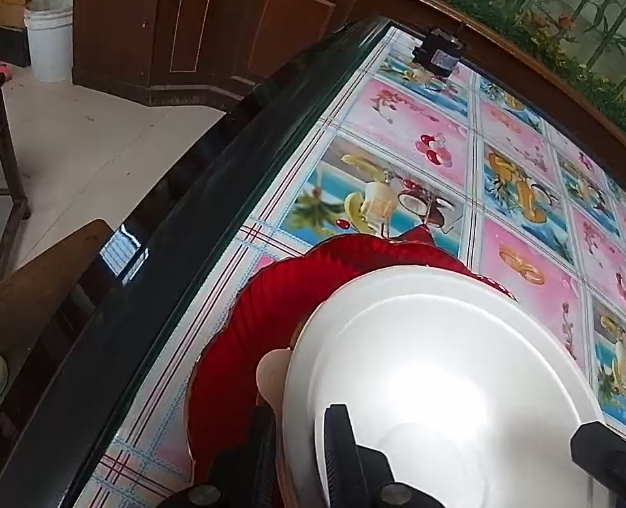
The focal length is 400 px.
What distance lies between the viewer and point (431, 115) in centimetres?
41.9

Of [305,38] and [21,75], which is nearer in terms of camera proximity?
[305,38]

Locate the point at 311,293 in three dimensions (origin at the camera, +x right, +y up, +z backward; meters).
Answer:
(-0.001, -0.017, -0.169)

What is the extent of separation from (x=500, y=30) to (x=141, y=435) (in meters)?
1.42

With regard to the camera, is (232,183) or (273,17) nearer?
(232,183)

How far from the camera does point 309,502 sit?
0.310ft

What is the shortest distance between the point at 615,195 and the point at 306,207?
622 mm

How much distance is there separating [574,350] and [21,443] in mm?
379

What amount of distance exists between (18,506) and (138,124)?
1.48 metres

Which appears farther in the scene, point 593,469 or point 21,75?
point 21,75

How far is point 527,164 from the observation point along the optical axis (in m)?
0.45

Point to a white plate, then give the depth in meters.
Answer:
(449,382), 0.166 meters

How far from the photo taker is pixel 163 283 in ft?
0.65

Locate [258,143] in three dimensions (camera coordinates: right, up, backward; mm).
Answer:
(-39, 82, -288)

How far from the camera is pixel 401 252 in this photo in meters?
0.21

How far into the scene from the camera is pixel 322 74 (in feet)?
1.29

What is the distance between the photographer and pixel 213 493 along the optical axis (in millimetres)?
71

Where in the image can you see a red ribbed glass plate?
(240,343)

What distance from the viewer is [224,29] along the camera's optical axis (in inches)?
51.12
